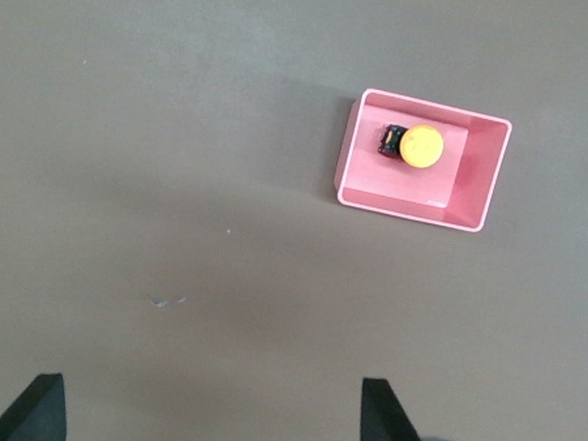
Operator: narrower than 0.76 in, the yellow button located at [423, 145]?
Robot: nope
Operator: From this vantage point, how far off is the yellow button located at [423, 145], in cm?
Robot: 45.4 cm or so.
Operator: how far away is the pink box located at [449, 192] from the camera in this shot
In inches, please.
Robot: Depth: 21.5 in.
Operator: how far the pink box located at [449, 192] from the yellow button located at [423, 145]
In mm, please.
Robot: They're about 116 mm apart.
